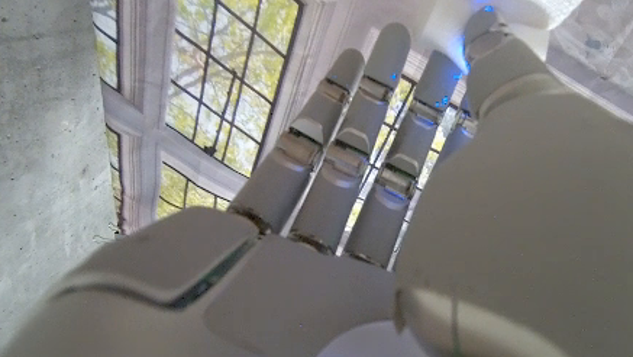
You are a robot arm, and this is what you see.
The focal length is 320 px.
Along the camera's viewing axis, the spot at pixel (158, 48) is 52.7cm out.
The camera is separated from the spot at pixel (219, 202) by 63.0cm.
From the viewpoint of this photo, the spot at pixel (338, 38) is 43.2cm away.
In this image, the depth of the spot at pixel (54, 26) is roughly 66.2cm.
In this image, the depth of the spot at pixel (183, 179) is roughly 63.7cm.
Measured from the camera, the spot at pixel (204, 154) is 59.0cm away.
The camera is separated from the spot at pixel (167, 202) by 68.5cm.
